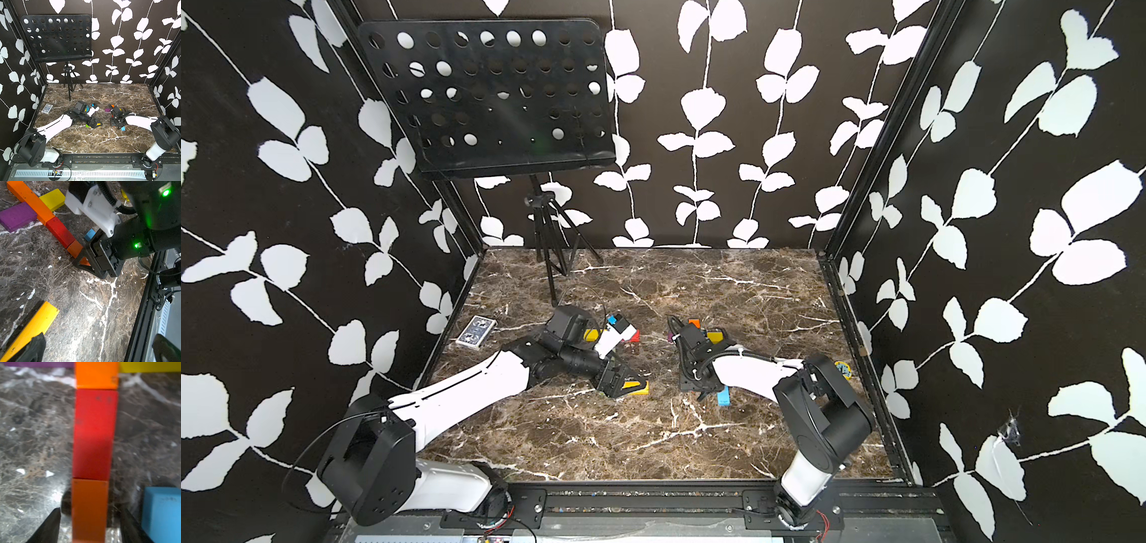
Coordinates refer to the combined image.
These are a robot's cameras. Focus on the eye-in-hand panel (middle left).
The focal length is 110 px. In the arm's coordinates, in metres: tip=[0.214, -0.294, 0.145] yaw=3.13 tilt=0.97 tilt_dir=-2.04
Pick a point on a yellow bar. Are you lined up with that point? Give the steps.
Yellow bar: pixel (30, 331)
Where the gripper would land if it went straight down: (57, 330)
Offset right in the image ≈ -0.044 m
Offset up in the image ≈ 0.001 m
Image right, in the arm's axes = (cos(yaw), sin(yaw)) = (cos(3.13), sin(3.13)) = (-1.000, 0.012)
Image up, in the arm's axes = (-sin(yaw), cos(yaw)) = (-0.012, -1.000)
Move = offset right × image right + offset up × image up = -0.044 × (-1.000, 0.012) + 0.001 × (-0.012, -1.000) = (0.044, -0.002) m
Goal = tip + move = (0.214, -0.294) + (0.044, -0.002) = (0.258, -0.296) m
Distance to move = √(0.044² + (-0.002)²) = 0.044 m
Lined up (within 0.02 m)? 0.044 ≥ 0.02, so no
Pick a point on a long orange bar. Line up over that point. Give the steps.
Long orange bar: pixel (30, 199)
Where the gripper would land if it went straight down: (57, 330)
Offset right in the image ≈ -0.085 m
Offset up in the image ≈ 0.224 m
Image right, in the arm's axes = (cos(yaw), sin(yaw)) = (cos(3.13), sin(3.13)) = (-1.000, 0.012)
Image up, in the arm's axes = (-sin(yaw), cos(yaw)) = (-0.012, -1.000)
Move = offset right × image right + offset up × image up = -0.085 × (-1.000, 0.012) + 0.224 × (-0.012, -1.000) = (0.082, -0.225) m
Goal = tip + move = (0.214, -0.294) + (0.082, -0.225) = (0.296, -0.519) m
Distance to move = √(0.082² + (-0.225)²) = 0.239 m
Lined up to begin with (within 0.02 m)? 0.239 ≥ 0.02, so no
